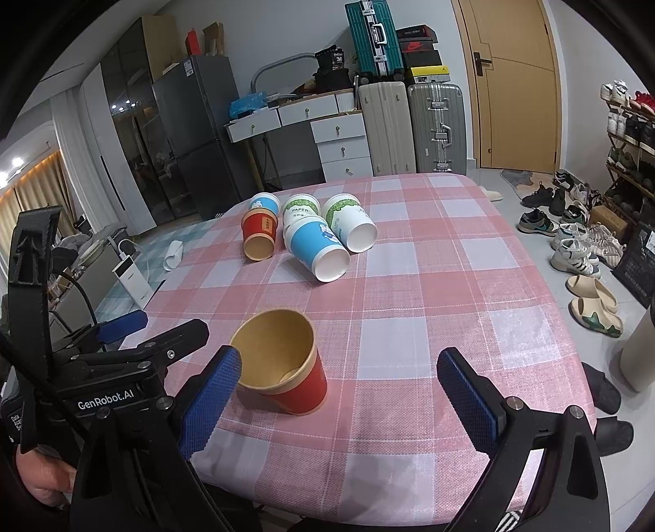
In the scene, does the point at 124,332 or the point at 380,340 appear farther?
the point at 380,340

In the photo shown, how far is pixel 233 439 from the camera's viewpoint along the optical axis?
196 millimetres

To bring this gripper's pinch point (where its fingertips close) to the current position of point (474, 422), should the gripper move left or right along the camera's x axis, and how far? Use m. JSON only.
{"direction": "right", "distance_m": 0.048}

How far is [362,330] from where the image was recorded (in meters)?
0.27

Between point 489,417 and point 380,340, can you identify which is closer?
point 489,417

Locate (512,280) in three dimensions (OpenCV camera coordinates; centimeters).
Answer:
(22.8, -0.1, 27.1)

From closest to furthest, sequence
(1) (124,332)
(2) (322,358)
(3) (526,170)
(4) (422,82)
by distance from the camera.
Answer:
(1) (124,332)
(2) (322,358)
(4) (422,82)
(3) (526,170)

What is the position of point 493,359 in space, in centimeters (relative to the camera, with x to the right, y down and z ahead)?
(15.3, 7.7, 20.5)

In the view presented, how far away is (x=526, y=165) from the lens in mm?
1659

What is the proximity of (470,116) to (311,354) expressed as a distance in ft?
7.43

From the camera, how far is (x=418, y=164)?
4.869 ft

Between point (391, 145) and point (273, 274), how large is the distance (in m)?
1.43

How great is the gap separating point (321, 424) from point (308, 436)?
0.057 feet

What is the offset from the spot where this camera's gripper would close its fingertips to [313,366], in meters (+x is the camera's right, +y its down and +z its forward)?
(-0.018, 0.023, 0.040)

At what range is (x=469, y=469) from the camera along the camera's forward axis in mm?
137

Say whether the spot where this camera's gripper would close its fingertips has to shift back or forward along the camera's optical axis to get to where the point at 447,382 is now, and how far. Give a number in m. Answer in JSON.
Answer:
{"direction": "back", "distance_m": 0.032}

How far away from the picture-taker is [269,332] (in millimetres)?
211

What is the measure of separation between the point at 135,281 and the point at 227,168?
1.44 metres

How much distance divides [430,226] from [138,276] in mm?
751

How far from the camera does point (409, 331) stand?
257 mm

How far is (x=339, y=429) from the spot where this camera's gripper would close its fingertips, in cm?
11.3

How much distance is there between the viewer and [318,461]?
172mm

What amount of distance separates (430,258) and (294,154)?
78.78 inches

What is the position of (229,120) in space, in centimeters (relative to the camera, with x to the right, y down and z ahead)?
(-86.9, -128.2, 155.9)

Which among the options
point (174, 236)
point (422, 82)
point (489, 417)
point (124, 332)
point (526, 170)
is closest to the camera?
point (489, 417)

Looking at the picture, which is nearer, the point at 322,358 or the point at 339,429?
the point at 339,429

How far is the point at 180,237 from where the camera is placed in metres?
0.90
